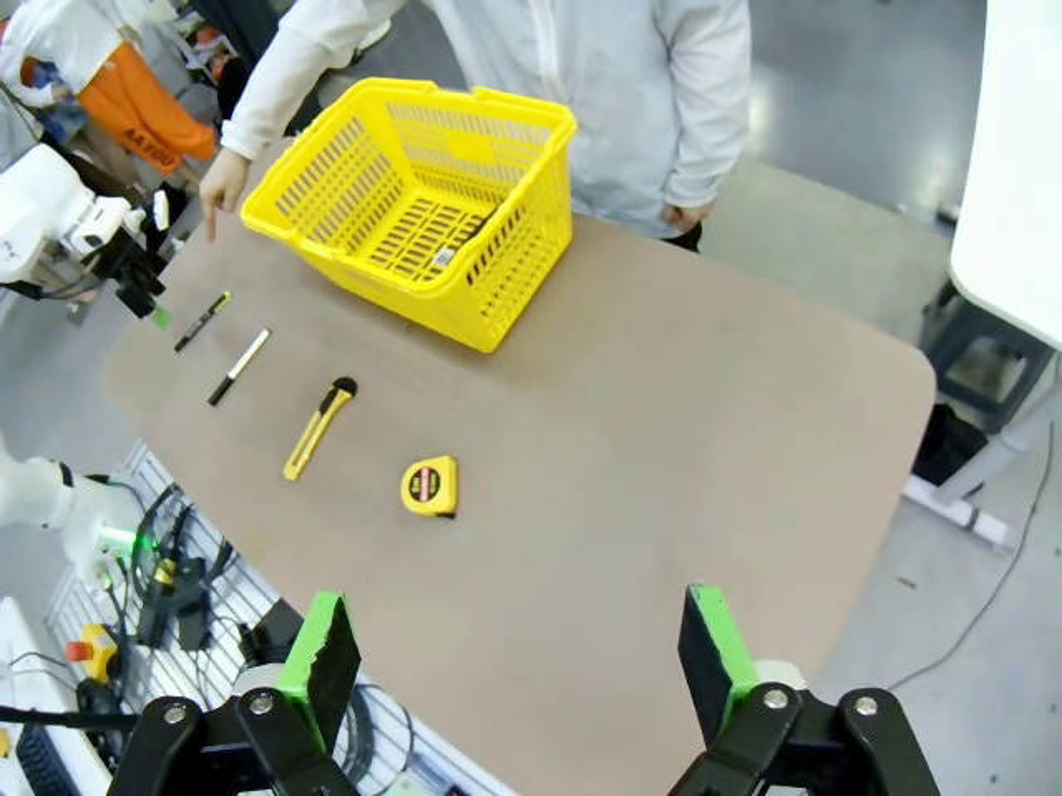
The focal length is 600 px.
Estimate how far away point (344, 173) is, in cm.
73.5
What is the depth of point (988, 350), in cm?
138.0
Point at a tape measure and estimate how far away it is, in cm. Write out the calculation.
Location: (428, 481)
Edges: (429, 460), (429, 514)
Span in the image = 514 − 460 = 54 px
Actual span ≈ 5.8 cm
Distance from the camera = focal length × actual span ÷ span in the image = 600 × 5.8 ÷ 54 = 64.4 cm
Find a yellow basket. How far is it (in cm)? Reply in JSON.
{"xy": [422, 194], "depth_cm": 82.8}
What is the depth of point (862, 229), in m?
1.658
